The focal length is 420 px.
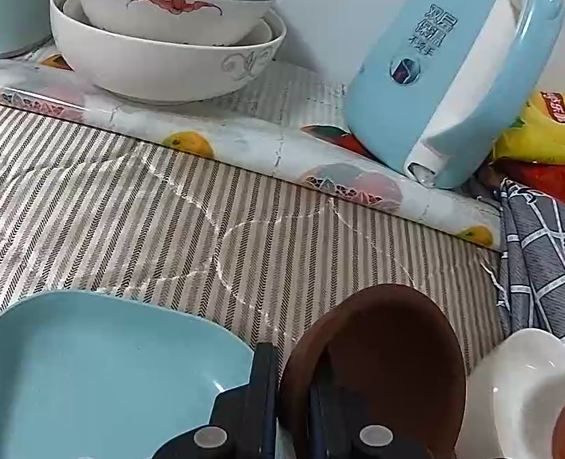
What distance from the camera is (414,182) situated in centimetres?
31.6

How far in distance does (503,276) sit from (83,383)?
31.2cm

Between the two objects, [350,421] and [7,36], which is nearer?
[350,421]

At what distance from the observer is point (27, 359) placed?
16.0 cm

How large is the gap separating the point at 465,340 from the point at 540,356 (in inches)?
2.37

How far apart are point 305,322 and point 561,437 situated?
0.170 m

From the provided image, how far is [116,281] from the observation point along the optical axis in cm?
21.9

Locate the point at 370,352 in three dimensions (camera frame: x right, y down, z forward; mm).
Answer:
(28, 40, 128)

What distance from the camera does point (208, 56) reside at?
0.243m

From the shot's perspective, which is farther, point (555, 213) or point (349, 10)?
point (349, 10)

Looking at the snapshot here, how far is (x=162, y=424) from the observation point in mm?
170

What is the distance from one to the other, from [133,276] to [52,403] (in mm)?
88

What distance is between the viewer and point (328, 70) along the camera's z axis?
43.7 cm

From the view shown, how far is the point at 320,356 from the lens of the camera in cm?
10.7

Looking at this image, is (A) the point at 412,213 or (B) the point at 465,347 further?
(A) the point at 412,213

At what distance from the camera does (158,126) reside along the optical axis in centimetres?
27.5

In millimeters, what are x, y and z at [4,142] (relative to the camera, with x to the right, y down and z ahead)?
(-198, -64, 245)
